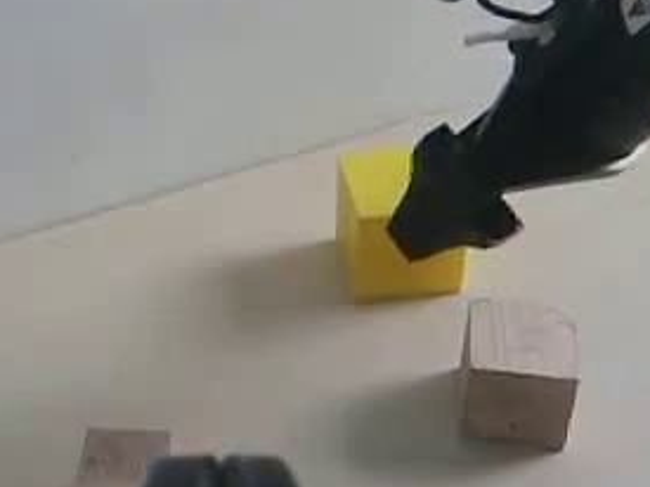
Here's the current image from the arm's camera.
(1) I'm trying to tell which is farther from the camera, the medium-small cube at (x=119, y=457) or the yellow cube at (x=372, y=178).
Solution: the yellow cube
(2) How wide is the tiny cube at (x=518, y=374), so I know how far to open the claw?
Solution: 5.1cm
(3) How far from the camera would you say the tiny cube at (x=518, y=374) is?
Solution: 53.4cm
